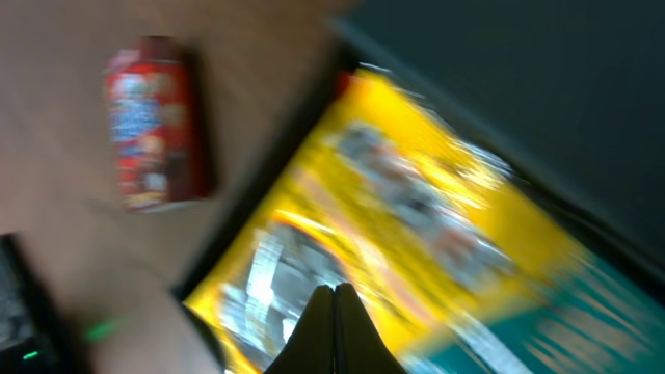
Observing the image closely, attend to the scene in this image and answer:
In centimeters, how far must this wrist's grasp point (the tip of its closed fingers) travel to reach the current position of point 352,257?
5.3

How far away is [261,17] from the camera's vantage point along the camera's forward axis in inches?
10.60

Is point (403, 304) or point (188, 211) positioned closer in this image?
point (403, 304)

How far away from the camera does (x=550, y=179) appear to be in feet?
0.365

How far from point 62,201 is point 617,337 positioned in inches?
21.55

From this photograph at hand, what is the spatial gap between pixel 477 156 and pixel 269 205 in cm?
9.7

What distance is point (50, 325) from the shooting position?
423mm

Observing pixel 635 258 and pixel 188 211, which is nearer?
pixel 635 258

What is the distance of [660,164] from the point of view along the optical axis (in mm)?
105

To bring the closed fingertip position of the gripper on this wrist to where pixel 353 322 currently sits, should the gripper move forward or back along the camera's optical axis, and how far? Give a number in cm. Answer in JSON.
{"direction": "back", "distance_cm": 2.6}

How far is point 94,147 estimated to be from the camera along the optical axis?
1.282ft

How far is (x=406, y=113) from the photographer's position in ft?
0.498

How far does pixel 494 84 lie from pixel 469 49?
1.8 cm

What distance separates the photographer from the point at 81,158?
405 mm

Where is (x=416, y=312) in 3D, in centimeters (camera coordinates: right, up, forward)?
(3.5, -5.2, 13.7)

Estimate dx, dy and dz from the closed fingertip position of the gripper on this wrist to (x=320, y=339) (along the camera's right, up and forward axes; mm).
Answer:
(-1, 6, -32)

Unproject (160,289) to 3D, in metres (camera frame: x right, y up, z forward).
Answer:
(-0.170, -0.105, 0.337)

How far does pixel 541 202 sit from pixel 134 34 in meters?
0.397

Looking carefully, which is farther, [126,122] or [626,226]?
[126,122]

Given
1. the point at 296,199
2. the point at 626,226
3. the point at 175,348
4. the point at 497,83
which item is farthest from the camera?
the point at 175,348

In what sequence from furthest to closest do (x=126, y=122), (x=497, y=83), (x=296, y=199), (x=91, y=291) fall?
(x=91, y=291), (x=126, y=122), (x=296, y=199), (x=497, y=83)

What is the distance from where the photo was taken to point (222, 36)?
11.39 inches

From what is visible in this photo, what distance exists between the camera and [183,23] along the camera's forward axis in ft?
1.027

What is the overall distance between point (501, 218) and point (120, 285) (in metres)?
0.398

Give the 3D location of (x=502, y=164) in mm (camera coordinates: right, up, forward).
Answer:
(67, 8, 129)

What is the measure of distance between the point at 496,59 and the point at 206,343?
7.91 inches

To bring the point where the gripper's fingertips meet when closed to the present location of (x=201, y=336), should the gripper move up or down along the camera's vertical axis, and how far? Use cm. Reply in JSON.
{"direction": "down", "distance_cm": 5.2}
